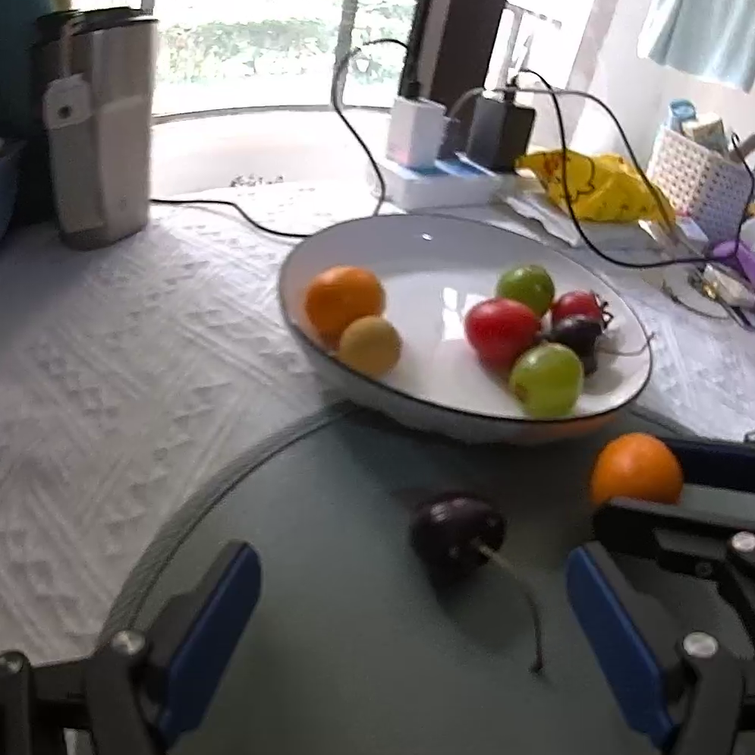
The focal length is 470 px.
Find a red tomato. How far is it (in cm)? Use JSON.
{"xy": [498, 327], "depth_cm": 18.6}
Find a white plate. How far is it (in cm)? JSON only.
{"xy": [435, 265], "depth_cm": 25.9}
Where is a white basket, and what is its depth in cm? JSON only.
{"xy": [701, 183], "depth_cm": 34.2}
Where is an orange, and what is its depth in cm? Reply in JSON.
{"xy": [638, 467], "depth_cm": 13.3}
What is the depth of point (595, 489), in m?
0.14
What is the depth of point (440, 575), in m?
0.14
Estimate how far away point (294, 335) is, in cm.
16.3
